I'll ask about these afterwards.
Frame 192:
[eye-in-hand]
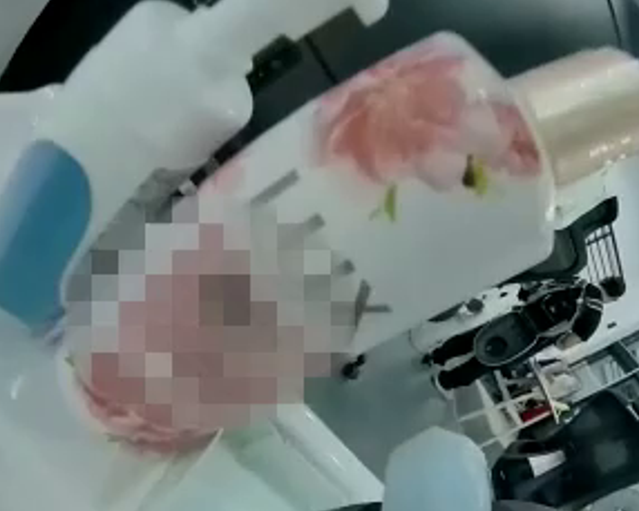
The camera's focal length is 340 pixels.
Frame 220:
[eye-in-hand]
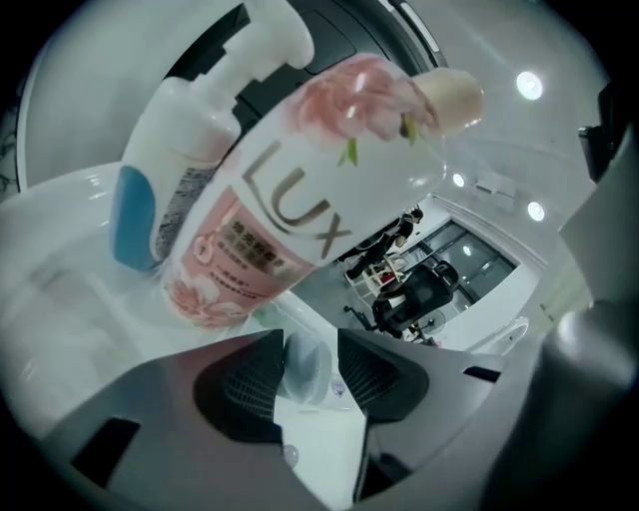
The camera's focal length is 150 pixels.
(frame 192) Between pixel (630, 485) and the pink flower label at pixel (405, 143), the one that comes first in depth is the pink flower label at pixel (405, 143).
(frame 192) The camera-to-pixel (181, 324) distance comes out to 3.6 inches.
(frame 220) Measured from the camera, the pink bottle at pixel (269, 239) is 2.0 inches away.
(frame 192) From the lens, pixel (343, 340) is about 3.3 inches away.
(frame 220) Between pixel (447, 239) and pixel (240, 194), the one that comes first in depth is pixel (240, 194).
